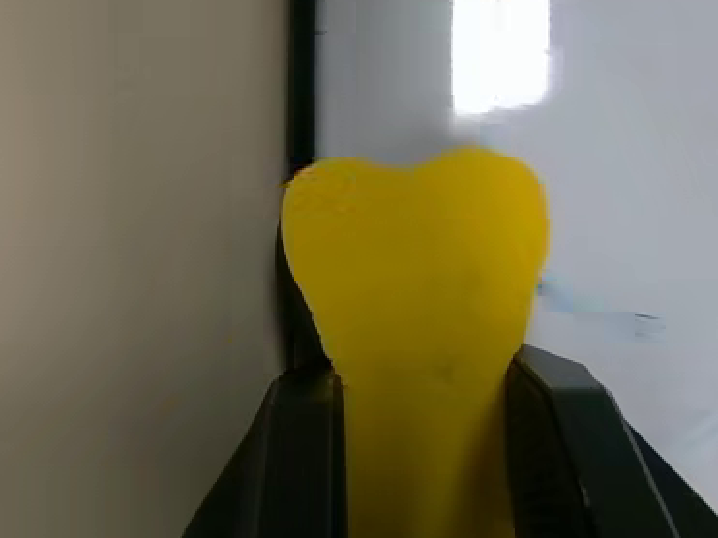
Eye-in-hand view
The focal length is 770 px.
1. Assess if the eraser seen at (418, 314) is at a larger distance from the camera than the spot at pixel (633, 43).
No.
2. What depth would a depth sensor at the camera report for the spot at pixel (471, 328)? Use centimeters.
9
3. How much is the distance from the eraser seen at (418, 314) to the spot at pixel (208, 531)? Use centimeters.
3
4. What distance is the spot at pixel (624, 95) from the camera at? Use centimeters.
11
